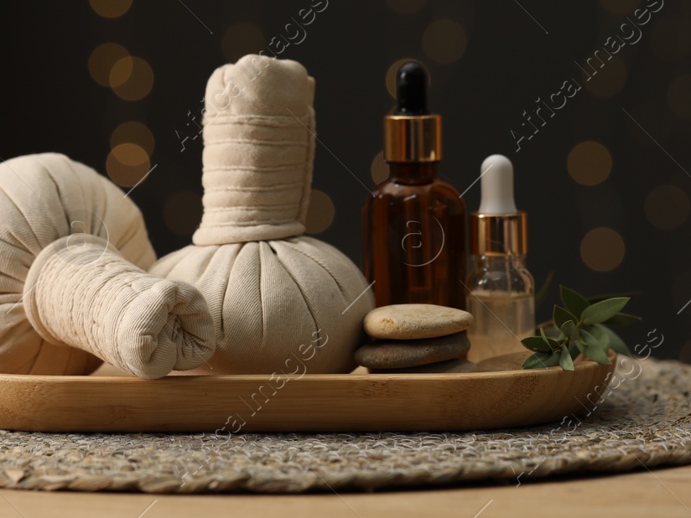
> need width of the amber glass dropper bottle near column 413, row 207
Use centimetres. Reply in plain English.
In reality, the amber glass dropper bottle near column 413, row 207 is 3.8 cm wide.
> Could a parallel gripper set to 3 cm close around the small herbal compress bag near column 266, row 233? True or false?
False.
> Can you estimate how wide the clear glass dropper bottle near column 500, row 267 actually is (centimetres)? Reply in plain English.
The clear glass dropper bottle near column 500, row 267 has a width of 2.4 cm.
